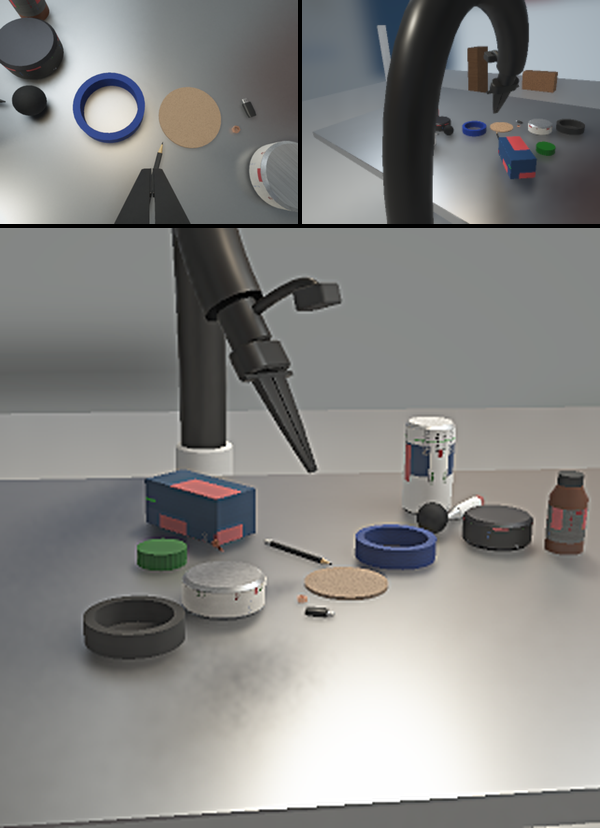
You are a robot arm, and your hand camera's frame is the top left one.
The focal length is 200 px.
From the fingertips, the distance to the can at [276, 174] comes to 17.3 cm.
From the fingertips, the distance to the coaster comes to 13.9 cm.
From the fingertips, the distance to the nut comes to 17.8 cm.
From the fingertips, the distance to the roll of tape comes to 16.3 cm.
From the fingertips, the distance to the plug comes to 20.3 cm.
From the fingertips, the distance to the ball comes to 17.9 cm.
